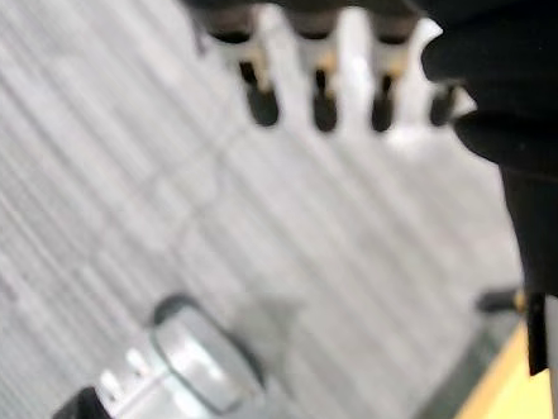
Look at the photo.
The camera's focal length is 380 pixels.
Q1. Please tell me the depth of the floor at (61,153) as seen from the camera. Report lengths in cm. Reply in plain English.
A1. The range from the camera to the floor at (61,153) is 57.5 cm.

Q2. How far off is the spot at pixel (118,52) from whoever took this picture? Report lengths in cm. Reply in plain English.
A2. From the viewpoint of this photo, the spot at pixel (118,52) is 62.1 cm away.

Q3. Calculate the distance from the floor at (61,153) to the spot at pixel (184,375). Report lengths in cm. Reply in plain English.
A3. Measured point to point, the floor at (61,153) and the spot at pixel (184,375) are 43.8 cm apart.

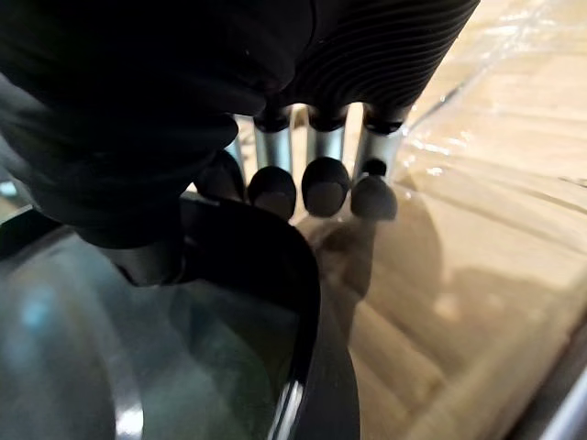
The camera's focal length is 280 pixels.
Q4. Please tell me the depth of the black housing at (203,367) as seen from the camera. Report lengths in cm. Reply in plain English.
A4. The range from the camera to the black housing at (203,367) is 11.5 cm.

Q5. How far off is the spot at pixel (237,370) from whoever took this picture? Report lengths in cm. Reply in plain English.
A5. From the viewpoint of this photo, the spot at pixel (237,370) is 11.1 cm away.

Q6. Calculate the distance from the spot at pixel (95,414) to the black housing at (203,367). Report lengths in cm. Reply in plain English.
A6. Measured point to point, the spot at pixel (95,414) and the black housing at (203,367) are 5.0 cm apart.

